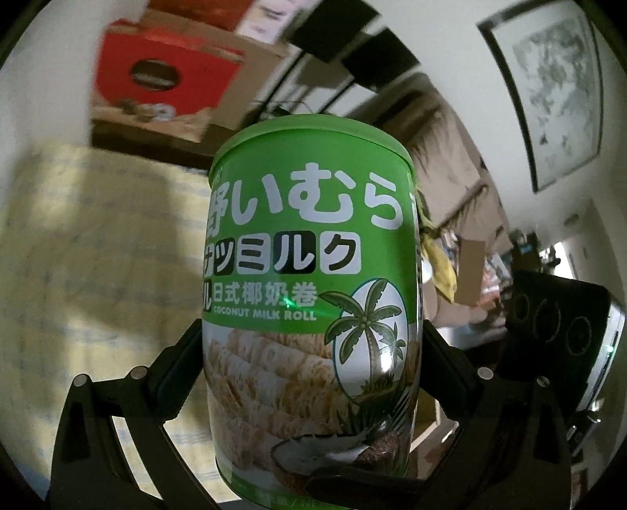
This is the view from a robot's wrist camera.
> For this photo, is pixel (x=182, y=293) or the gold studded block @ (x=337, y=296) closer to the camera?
I don't see a gold studded block.
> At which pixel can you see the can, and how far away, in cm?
(x=309, y=297), 7 cm
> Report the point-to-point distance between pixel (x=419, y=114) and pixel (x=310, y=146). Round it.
That's roughly 99 cm.
